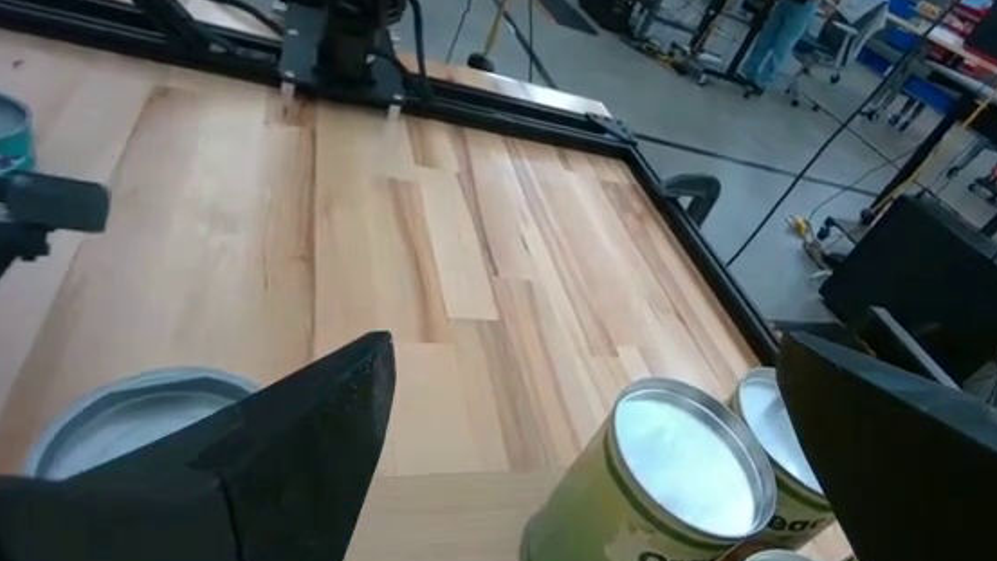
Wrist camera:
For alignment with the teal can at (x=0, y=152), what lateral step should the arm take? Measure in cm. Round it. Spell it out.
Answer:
Thirty-five centimetres left.
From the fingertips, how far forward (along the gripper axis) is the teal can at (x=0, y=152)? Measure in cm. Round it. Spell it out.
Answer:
Twenty-seven centimetres.
